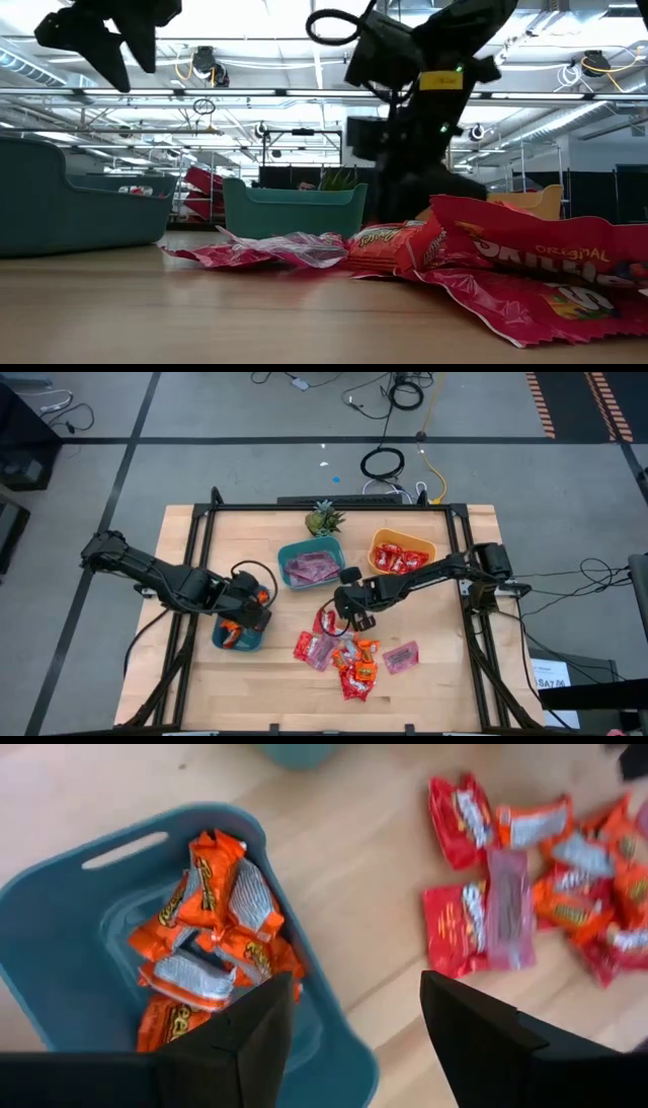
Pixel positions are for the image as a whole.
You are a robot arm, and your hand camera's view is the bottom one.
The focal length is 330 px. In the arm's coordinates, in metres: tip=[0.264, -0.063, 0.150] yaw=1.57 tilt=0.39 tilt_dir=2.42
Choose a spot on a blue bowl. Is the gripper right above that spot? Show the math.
Blue bowl: at (60, 936)
Going straight down, the gripper lands at: (296, 947)
Offset right in the picture ≈ -0.141 m
Offset up in the picture ≈ 0.010 m
Picture right, in the arm's axes = (cos(yaw), sin(yaw)) = (cos(1.57), sin(1.57)) = (0.001, 1.000)
Picture up, in the arm's axes = (-sin(yaw), cos(yaw)) = (-1.000, 0.001)
Move = offset right × picture right + offset up × picture up = -0.141 × (0.001, 1.000) + 0.010 × (-1.000, 0.001) = (-0.010, -0.141) m
New position = tip + move = (0.264, -0.063) + (-0.010, -0.141) = (0.254, -0.204) m
Length of the move = √((-0.010)² + (-0.141)²) = 0.141 m
Lined up (within 0.02 m)? 0.141 ≥ 0.02, so no
